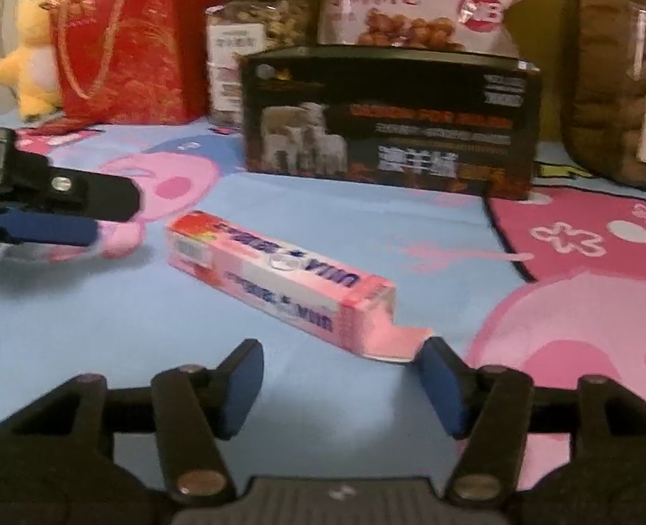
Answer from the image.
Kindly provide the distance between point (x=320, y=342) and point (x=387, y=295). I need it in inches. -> As the crow flies, point (x=320, y=342) to point (x=387, y=295) is 1.2 inches.
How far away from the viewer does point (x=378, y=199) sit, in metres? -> Measured from the camera, point (x=378, y=199) is 0.280 metres away.
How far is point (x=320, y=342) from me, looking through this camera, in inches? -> The camera is separated from point (x=320, y=342) by 6.9 inches.
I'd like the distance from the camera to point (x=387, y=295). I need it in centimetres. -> The z-distance from the camera to point (x=387, y=295) is 16.7 centimetres.
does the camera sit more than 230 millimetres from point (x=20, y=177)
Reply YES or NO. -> NO
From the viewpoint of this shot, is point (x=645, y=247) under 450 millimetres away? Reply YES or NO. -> YES
